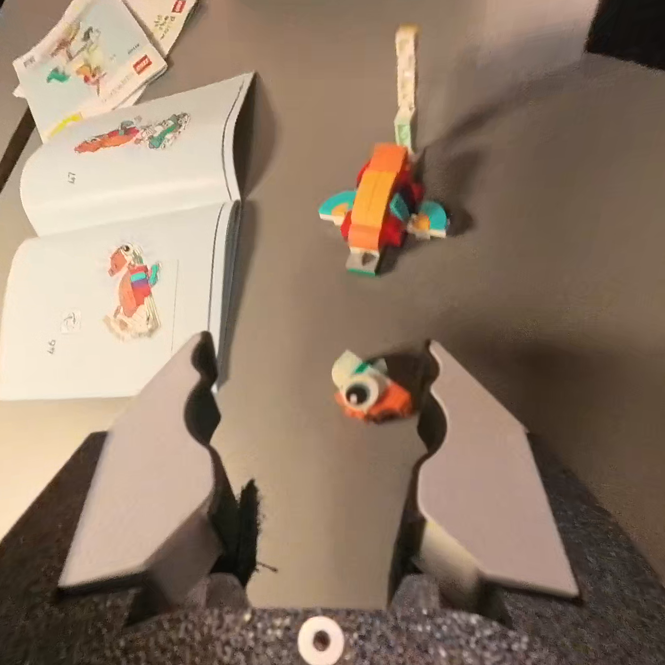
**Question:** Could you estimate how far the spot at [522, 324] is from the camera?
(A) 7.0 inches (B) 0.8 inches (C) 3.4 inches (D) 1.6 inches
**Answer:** A

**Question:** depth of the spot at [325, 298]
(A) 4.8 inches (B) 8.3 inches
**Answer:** B

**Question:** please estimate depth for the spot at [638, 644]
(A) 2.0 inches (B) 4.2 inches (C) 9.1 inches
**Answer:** A

